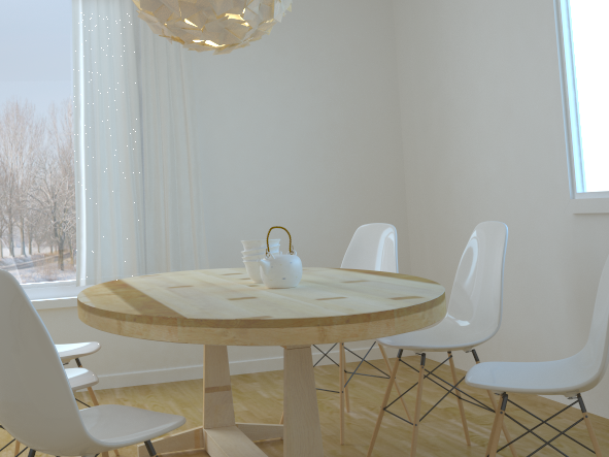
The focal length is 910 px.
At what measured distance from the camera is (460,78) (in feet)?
17.1

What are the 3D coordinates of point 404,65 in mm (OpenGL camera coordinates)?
(657, 1066, -5920)

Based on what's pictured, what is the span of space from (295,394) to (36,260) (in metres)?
3.13

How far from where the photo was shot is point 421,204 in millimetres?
5826

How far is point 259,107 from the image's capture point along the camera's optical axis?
5.75 metres

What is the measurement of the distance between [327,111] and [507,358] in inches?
76.5

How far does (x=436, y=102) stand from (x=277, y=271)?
8.87 feet

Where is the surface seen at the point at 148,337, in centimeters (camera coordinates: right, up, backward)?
(-43, -30, -255)

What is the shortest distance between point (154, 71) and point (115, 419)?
3.32 meters

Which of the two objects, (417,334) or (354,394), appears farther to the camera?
(354,394)

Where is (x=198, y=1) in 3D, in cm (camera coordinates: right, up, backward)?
(-37, 78, -309)

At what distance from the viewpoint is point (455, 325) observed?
3.74m

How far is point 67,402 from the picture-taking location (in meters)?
2.11

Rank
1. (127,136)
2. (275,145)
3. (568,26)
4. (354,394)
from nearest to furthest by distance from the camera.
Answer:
(568,26) → (354,394) → (127,136) → (275,145)

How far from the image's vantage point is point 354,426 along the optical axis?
4.25 metres

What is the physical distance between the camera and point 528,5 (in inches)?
175

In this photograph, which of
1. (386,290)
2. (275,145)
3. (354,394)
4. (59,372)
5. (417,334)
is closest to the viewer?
(59,372)

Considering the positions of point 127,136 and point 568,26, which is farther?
point 127,136

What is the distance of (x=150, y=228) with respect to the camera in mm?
5474

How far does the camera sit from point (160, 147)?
549 cm

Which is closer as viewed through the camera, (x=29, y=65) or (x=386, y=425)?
(x=386, y=425)

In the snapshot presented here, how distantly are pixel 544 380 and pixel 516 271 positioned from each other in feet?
6.67

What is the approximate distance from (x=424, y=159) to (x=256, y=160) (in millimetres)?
1058
